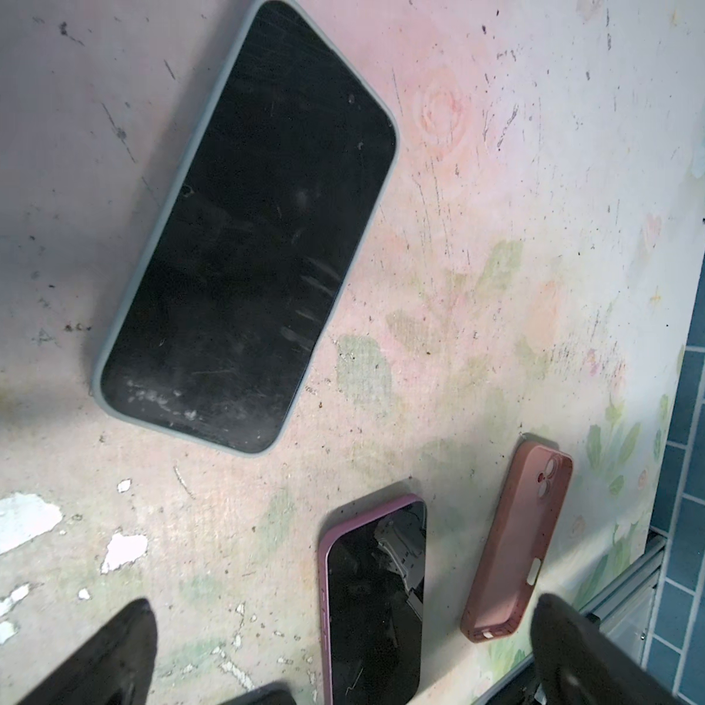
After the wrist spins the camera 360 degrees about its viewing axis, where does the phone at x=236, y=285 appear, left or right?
Left.
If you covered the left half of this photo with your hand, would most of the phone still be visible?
No.
